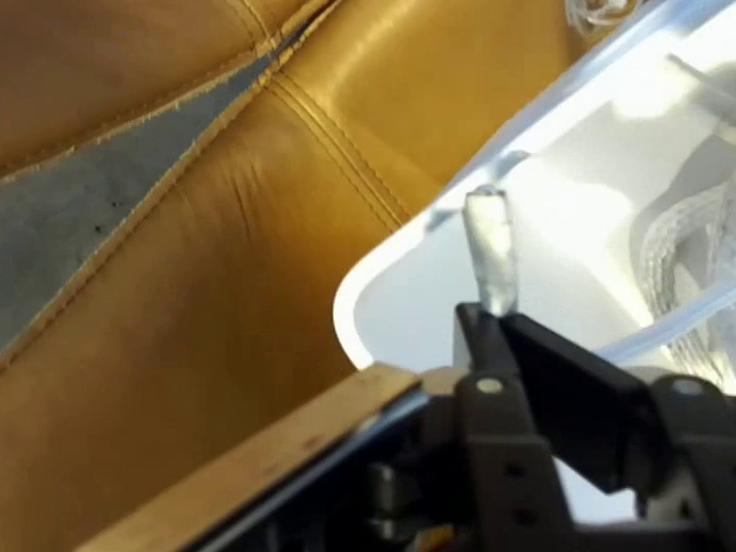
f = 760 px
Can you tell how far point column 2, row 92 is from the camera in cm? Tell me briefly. The camera is 24.3 centimeters from point column 2, row 92.
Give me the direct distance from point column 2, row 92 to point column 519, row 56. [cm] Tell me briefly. Looks like 19.7 centimeters.
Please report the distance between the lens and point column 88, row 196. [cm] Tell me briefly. About 46.6 centimeters from the camera.
